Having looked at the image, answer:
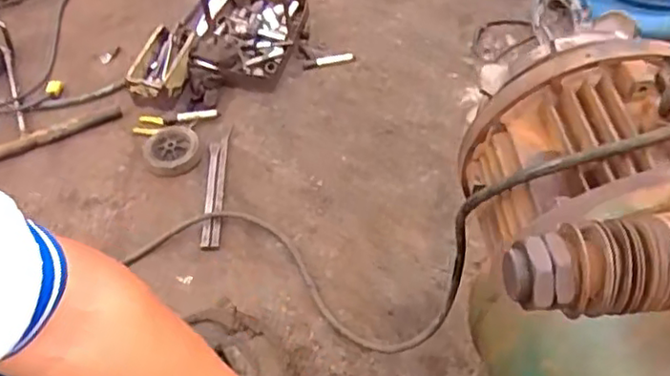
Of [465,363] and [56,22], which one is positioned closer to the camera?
[465,363]

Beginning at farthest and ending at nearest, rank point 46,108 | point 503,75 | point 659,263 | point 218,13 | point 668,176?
point 218,13, point 46,108, point 503,75, point 668,176, point 659,263

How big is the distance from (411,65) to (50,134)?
0.868m

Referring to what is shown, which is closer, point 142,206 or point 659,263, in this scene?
point 659,263

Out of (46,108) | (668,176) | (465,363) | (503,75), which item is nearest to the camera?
(668,176)

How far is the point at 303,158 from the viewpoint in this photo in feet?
4.490

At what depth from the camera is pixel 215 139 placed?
4.616 ft

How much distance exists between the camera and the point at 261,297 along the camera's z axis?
118.2 cm

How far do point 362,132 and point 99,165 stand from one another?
0.586 metres

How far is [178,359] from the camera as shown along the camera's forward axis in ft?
1.500

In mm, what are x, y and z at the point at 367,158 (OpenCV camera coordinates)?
(71, -63, 1361)

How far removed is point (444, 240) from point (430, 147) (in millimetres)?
259

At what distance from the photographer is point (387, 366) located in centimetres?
106.6

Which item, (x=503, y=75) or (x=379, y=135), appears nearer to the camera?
(x=503, y=75)

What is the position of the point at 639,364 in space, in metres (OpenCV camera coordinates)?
(0.224, 0.129, 0.465)

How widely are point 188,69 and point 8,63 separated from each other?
0.503 meters

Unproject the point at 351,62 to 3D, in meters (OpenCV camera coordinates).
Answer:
(0.041, -0.310, 1.565)

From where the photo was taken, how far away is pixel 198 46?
1570 millimetres

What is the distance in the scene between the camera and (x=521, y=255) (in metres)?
0.417

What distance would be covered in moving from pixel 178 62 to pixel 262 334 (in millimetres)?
773

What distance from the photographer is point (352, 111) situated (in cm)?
146.2

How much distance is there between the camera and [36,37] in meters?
1.704

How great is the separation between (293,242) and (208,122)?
38.7cm
